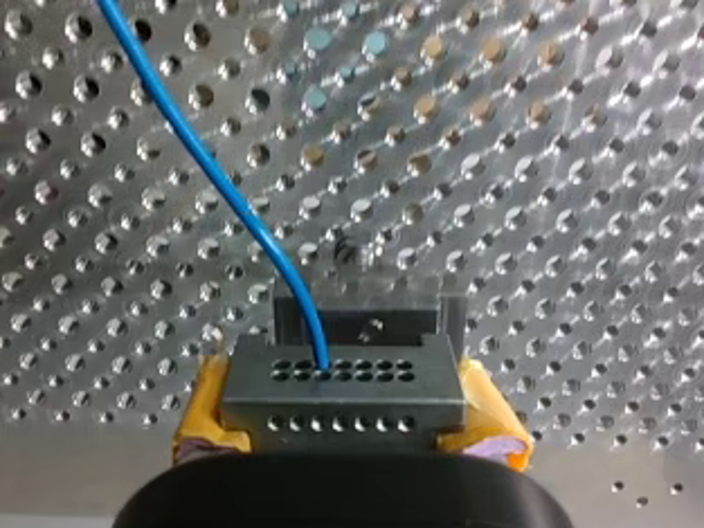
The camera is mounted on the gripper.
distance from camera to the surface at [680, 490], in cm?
34.5 centimeters
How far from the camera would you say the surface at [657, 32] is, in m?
0.238 meters
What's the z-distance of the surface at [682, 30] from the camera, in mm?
237 millimeters
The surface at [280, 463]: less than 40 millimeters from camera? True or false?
false
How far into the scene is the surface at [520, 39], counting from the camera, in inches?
9.4 inches
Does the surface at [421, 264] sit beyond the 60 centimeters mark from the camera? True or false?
false
